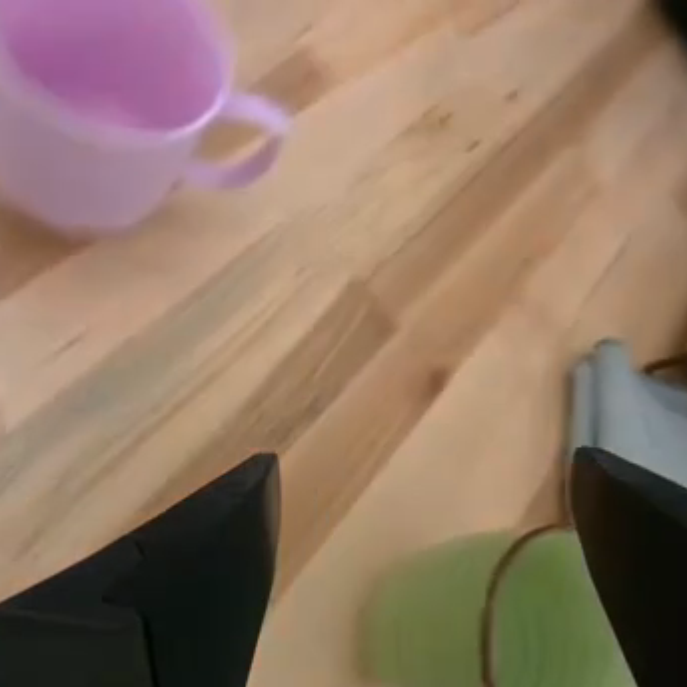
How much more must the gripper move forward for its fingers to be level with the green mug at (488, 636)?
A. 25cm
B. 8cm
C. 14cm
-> B.
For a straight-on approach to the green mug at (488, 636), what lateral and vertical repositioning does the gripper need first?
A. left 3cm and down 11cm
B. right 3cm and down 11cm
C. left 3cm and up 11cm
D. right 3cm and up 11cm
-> B.
